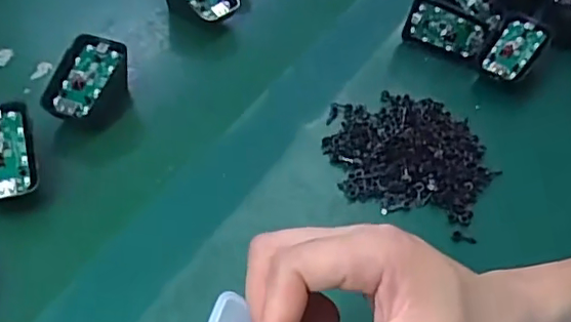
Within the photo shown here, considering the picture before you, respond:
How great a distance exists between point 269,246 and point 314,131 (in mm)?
220

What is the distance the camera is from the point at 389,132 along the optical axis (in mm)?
445

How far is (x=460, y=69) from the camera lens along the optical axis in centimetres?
51.5

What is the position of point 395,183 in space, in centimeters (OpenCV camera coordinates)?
(7.7, 1.6, 41.6)

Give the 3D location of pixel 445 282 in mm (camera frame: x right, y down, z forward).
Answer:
(61, 46, 222)

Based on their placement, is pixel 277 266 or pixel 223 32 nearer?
pixel 277 266

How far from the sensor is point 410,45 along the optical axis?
1.744 ft

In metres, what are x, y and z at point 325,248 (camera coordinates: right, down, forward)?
(0.015, 0.034, 0.225)

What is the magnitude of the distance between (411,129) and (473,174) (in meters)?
0.056

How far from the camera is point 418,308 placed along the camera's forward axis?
220 mm

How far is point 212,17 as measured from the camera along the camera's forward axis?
526 millimetres

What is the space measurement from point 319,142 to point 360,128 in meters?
0.034

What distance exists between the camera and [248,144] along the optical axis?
0.449 meters

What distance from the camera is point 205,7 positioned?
527mm

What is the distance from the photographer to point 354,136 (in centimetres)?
44.2

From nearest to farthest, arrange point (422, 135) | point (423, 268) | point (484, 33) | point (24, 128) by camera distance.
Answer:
point (423, 268), point (24, 128), point (422, 135), point (484, 33)

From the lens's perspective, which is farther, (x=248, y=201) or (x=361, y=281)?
(x=248, y=201)

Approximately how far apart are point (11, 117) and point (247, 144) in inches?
6.42

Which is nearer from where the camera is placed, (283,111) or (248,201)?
(248,201)

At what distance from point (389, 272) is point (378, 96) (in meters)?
0.273

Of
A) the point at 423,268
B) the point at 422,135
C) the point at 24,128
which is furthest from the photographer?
the point at 422,135

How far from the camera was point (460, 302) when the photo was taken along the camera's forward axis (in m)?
0.222

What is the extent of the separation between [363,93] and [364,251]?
27.3 centimetres
